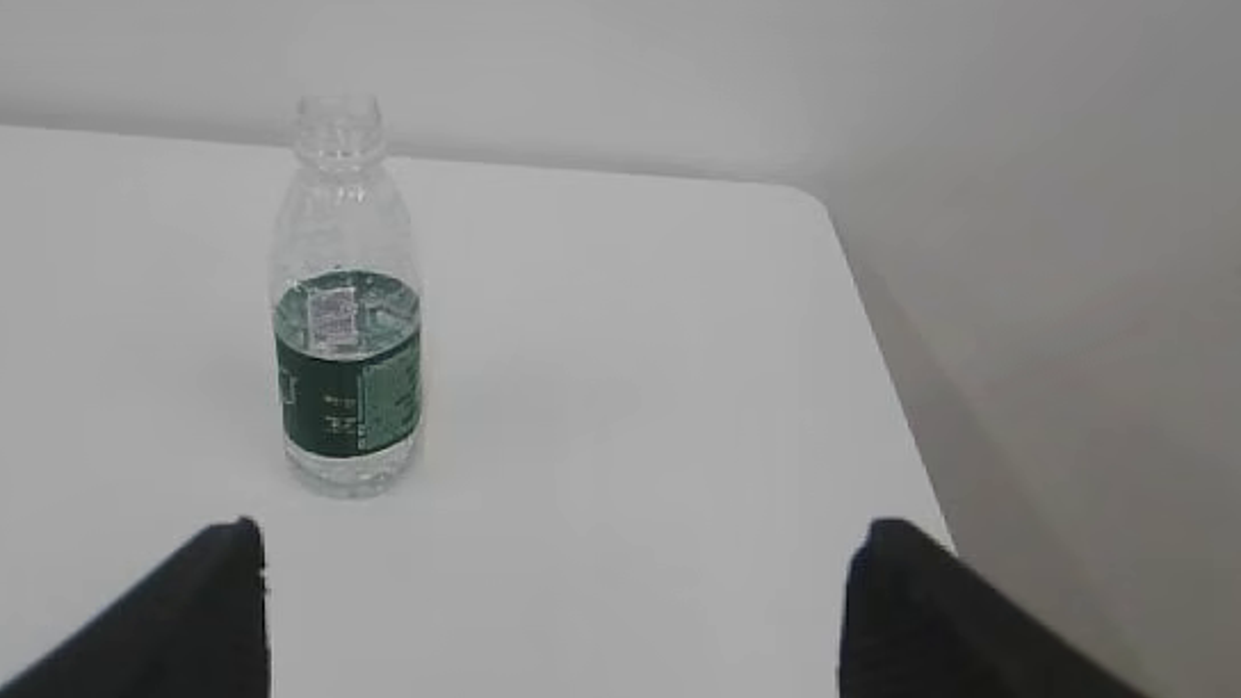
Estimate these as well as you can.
Ignore everything else; how wide is the bottle @ (341, 268)? (in cm) Return JSON.
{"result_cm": 5.8}
Distance of the green label @ (345, 409) from the lens? (in cm) Return JSON.
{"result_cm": 46.0}
